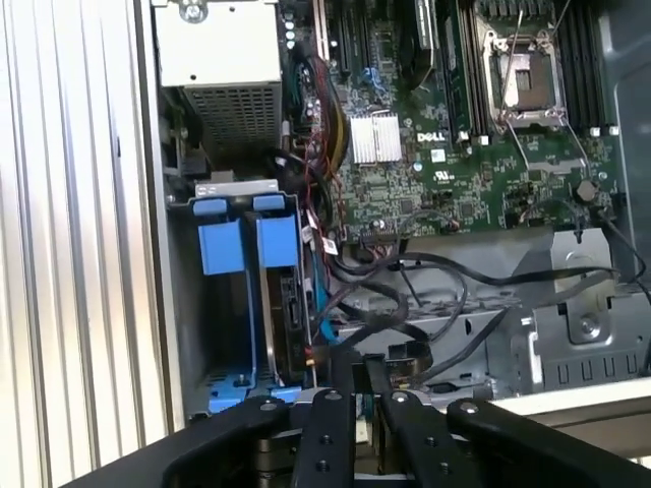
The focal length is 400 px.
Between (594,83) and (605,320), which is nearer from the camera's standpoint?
(605,320)

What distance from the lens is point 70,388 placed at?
34.4 cm

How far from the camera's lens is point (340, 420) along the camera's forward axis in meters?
0.096

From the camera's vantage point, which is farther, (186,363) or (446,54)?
(446,54)

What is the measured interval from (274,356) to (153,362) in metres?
0.189

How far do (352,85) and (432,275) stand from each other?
0.191 m

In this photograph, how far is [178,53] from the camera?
0.207 m

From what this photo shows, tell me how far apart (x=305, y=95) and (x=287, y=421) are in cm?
30.9

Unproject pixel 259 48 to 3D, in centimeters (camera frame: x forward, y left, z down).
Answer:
(21.3, 3.4, -10.7)

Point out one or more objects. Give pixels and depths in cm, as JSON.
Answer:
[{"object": "disk", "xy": [288, 305], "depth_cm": 22.1}]

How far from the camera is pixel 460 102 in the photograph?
0.362 meters

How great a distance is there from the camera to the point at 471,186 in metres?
0.380

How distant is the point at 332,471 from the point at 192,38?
8.42 inches

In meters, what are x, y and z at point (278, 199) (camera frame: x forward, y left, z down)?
(0.214, 0.025, -0.026)

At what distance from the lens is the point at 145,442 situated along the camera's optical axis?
0.349 meters

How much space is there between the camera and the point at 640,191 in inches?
15.10

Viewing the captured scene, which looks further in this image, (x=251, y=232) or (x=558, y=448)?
(x=251, y=232)

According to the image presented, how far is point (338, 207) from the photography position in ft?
1.183
